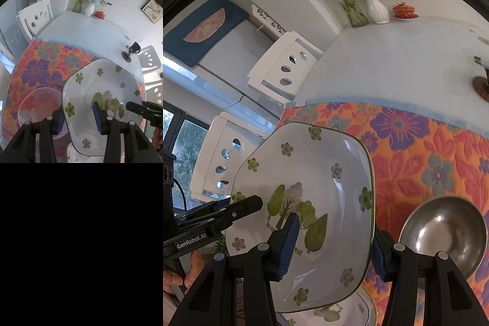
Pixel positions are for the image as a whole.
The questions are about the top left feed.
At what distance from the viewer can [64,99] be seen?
0.093 metres

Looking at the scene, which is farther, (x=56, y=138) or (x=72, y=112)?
(x=56, y=138)

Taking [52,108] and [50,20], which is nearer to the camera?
[52,108]

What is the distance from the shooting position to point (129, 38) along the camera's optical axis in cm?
64.8

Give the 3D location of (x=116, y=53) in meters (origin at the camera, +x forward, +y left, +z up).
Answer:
(0.426, -0.216, 0.179)

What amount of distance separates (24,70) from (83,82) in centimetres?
23.7

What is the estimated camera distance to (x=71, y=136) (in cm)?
7.6

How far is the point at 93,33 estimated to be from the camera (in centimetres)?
43.6

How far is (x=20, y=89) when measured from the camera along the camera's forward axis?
20.1cm

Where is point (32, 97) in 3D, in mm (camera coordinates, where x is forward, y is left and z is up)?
(171, 128, -41)

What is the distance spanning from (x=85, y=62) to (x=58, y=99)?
185 millimetres

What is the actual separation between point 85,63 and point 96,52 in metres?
0.110

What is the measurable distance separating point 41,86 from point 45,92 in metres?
0.057

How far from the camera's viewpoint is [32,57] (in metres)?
0.248

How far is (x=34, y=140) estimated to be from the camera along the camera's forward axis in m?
0.049

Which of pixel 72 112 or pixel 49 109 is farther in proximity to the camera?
pixel 49 109

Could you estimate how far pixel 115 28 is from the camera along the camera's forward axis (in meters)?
0.611
